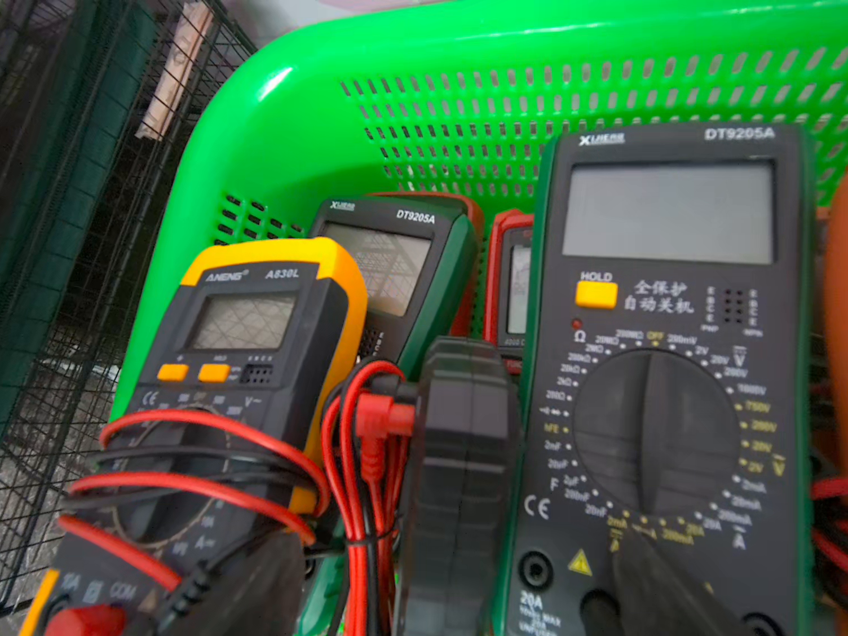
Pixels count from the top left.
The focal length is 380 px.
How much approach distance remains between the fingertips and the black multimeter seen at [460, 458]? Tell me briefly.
Approximately 0.3 inches.
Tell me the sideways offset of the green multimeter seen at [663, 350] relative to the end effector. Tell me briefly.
About 2.4 inches to the right.
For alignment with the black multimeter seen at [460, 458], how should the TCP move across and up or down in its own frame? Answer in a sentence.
Move 0.0 inches to the right and 0.9 inches up to align with the black multimeter seen at [460, 458].
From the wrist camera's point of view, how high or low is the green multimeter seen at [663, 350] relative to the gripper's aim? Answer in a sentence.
Go 1.3 inches up.
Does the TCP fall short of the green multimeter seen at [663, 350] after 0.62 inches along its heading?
Yes.
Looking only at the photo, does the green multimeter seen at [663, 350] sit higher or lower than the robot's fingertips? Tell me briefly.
The green multimeter seen at [663, 350] is higher in the photo.
